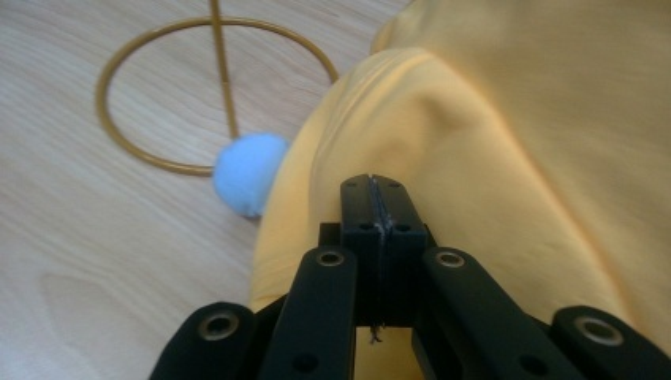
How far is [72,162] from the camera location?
19.0 cm

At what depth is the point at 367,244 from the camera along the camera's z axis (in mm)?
80

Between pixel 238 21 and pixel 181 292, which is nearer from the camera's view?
pixel 181 292

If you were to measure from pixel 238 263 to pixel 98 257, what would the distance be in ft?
0.21

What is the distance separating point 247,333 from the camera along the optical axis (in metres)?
0.06

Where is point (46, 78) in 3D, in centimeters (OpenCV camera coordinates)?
(-18.8, -7.3, 22.3)

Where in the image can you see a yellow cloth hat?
(513, 119)

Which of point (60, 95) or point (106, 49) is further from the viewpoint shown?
point (106, 49)

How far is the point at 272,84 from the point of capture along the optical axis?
0.25 m

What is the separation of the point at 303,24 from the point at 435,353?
28.9 centimetres

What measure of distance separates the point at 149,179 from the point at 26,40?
0.518 feet

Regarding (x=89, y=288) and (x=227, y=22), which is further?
(x=227, y=22)

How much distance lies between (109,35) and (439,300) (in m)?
0.30

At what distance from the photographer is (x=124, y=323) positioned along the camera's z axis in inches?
5.85

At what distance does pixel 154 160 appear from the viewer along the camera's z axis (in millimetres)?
196

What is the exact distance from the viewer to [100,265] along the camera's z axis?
0.16 m

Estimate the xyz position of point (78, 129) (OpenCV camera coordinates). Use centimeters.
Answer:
(-15.3, -3.6, 20.3)

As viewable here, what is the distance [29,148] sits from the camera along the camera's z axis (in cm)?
19.2
